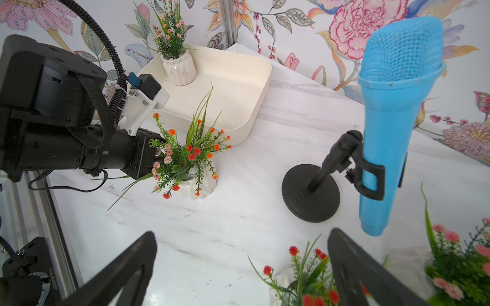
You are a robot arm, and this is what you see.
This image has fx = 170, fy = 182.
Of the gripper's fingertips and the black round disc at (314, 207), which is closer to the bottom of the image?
The gripper's fingertips.
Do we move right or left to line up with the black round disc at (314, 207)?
Right.
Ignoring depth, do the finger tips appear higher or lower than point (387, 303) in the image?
Higher.
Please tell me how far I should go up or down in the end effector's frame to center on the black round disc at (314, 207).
6.2 inches down.
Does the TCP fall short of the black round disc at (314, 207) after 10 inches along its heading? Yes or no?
No.
